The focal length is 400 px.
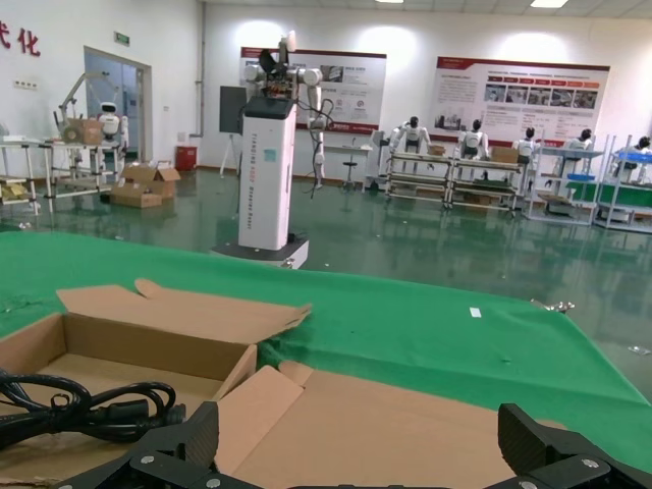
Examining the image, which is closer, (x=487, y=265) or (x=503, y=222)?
(x=487, y=265)

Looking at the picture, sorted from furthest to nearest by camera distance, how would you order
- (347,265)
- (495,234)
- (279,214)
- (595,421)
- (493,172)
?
(493,172), (495,234), (347,265), (279,214), (595,421)

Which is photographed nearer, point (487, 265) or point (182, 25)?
point (487, 265)

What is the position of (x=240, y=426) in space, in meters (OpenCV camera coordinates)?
(-0.074, 0.152, 0.336)

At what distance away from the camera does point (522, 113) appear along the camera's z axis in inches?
237.47

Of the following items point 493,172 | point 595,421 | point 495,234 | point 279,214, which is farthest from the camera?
point 493,172

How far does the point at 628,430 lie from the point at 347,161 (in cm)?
634.6

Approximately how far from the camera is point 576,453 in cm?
11.4

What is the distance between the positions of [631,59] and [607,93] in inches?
20.08

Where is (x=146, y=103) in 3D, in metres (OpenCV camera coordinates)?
(-2.798, -2.209, 6.092)

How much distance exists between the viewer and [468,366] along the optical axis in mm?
533

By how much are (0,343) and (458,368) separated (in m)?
0.527

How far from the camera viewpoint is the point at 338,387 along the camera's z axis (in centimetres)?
45.8

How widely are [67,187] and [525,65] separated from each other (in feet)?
21.352

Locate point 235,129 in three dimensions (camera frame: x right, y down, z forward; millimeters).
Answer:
(-1496, -1898, 6458)

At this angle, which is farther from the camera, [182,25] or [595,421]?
[182,25]

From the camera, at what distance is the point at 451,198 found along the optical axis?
5.930 metres

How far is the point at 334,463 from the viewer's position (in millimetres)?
340

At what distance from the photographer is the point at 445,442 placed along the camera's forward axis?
1.252 feet

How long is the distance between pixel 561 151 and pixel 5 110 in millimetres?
6931

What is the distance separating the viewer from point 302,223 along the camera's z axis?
4466 millimetres

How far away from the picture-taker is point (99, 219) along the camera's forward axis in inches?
157.57

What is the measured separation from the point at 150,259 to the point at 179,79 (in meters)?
6.607
